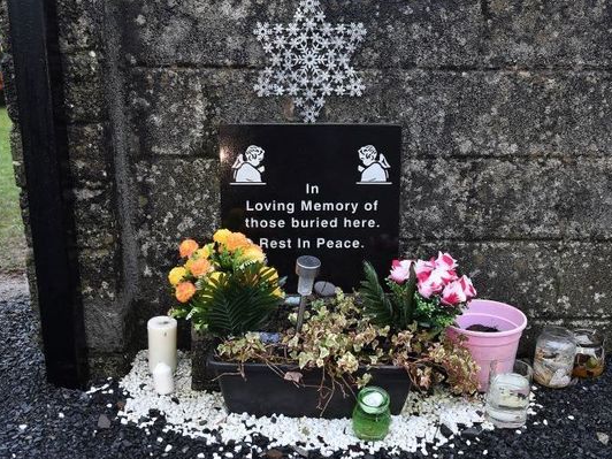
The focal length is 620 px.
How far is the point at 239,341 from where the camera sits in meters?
2.57

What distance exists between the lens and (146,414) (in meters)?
2.65

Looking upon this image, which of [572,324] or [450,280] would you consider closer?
[450,280]

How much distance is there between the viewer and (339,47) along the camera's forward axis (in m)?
2.80

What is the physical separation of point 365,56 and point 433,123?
1.45 feet

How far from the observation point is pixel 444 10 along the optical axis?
108 inches

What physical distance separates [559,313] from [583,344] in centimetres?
22

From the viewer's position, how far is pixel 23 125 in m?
2.49

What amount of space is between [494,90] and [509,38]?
23 cm

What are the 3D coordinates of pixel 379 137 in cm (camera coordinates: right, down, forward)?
(34, -43, 286)

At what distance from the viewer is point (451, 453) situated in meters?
2.44

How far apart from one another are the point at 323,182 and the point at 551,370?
1391 mm

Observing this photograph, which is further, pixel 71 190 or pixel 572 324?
pixel 572 324

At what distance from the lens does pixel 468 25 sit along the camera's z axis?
2771 millimetres

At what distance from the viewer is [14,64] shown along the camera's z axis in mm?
2443

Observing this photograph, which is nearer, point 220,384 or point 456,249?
point 220,384

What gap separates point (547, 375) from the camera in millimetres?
2905

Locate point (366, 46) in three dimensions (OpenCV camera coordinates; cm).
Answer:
(27, -83, 280)

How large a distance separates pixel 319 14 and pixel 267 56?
30 centimetres

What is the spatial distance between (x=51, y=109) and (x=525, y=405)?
2.30 m

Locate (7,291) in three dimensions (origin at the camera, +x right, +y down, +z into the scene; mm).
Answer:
(-2023, 421, 4179)
